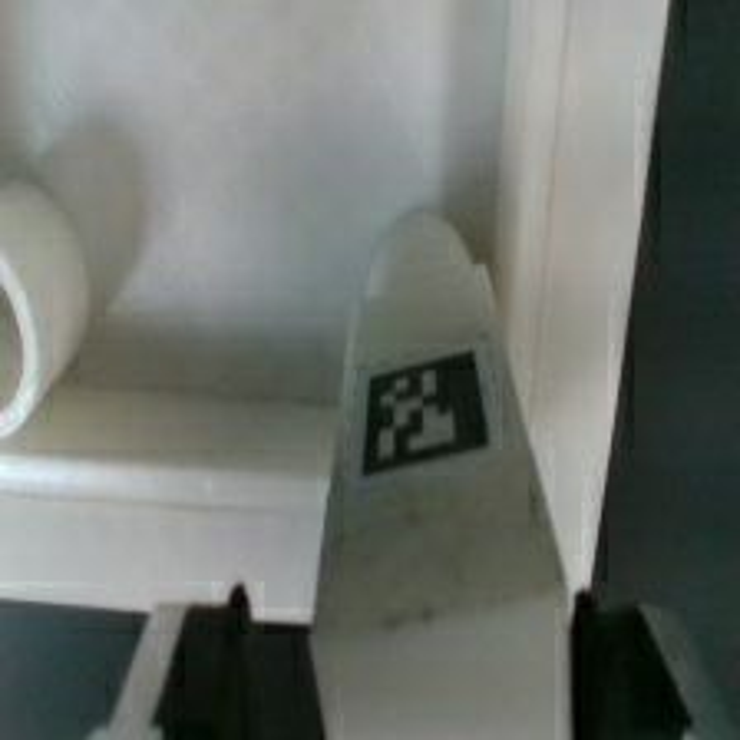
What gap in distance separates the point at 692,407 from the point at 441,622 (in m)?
0.134

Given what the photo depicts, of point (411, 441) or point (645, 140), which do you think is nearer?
point (411, 441)

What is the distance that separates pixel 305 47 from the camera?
14.0 centimetres

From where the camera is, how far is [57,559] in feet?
0.485

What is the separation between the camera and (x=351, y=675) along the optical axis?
6.5 centimetres

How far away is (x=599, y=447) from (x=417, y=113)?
6.9 centimetres

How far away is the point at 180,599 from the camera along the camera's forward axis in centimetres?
14.9

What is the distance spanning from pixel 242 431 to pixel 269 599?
0.028 meters

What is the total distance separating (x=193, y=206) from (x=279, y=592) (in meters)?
0.067

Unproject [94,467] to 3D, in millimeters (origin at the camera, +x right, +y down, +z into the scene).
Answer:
(-76, 16, 142)

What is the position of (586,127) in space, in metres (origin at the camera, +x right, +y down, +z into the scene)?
(0.047, -0.030, 0.117)

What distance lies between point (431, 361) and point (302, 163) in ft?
0.213

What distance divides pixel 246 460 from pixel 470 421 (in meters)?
0.079

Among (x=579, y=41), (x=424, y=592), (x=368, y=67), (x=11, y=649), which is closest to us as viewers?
(x=424, y=592)

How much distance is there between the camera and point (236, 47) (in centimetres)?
14.1

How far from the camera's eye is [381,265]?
0.143 meters

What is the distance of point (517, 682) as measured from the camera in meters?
0.064

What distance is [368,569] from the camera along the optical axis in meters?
0.070

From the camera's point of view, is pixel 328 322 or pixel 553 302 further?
pixel 328 322

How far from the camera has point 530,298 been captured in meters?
0.126

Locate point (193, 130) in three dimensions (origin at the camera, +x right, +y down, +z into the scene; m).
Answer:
(-0.051, -0.037, 0.146)

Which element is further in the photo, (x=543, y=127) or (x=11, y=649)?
(x=11, y=649)

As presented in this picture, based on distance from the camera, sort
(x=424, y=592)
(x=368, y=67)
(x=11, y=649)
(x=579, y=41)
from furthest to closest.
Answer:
1. (x=11, y=649)
2. (x=368, y=67)
3. (x=579, y=41)
4. (x=424, y=592)
